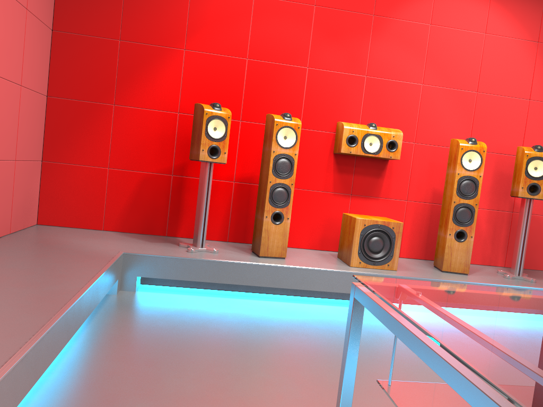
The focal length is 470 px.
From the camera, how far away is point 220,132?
3.29 meters

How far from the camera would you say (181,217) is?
3827 millimetres

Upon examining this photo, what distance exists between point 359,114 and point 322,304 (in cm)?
165

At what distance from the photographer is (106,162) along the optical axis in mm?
3717

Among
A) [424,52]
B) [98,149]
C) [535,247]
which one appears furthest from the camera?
[535,247]

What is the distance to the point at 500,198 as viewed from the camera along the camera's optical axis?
418 cm

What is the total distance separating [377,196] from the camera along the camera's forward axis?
13.2ft

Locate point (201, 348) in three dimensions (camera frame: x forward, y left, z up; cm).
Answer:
(224, 33, -69)

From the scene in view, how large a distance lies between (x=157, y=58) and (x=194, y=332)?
226 centimetres

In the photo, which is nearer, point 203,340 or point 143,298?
point 203,340

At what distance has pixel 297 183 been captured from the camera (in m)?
3.93

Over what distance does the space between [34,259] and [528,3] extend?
4.32 metres

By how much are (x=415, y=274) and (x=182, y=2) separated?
8.99ft

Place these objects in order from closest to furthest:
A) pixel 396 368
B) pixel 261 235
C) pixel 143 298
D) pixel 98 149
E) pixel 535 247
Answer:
1. pixel 396 368
2. pixel 143 298
3. pixel 261 235
4. pixel 98 149
5. pixel 535 247

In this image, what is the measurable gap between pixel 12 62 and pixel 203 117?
1228mm

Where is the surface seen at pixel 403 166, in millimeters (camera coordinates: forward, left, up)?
(4035, -1131, 321)

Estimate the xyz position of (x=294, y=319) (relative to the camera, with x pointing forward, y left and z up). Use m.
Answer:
(2.84, -0.14, -0.70)

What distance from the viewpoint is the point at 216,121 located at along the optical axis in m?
3.26

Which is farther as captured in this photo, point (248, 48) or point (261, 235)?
point (248, 48)

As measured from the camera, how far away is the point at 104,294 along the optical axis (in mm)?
2549

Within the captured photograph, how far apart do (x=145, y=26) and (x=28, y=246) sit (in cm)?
189

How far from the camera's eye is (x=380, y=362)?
7.63 ft
